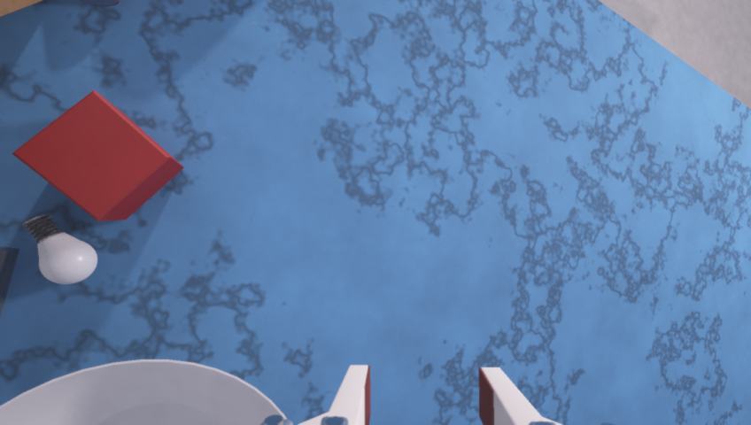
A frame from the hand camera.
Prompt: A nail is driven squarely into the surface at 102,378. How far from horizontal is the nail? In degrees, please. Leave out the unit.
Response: 42

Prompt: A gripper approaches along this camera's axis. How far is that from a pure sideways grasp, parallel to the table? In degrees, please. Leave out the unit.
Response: 70

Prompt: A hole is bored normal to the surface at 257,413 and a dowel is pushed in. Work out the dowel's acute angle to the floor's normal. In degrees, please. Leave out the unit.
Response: 46

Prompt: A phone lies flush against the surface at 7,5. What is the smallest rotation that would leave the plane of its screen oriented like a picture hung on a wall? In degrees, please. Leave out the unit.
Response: 0

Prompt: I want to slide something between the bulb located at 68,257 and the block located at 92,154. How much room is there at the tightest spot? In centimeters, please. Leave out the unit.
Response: 1.9

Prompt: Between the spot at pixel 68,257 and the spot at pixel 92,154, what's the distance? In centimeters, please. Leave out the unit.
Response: 5.6

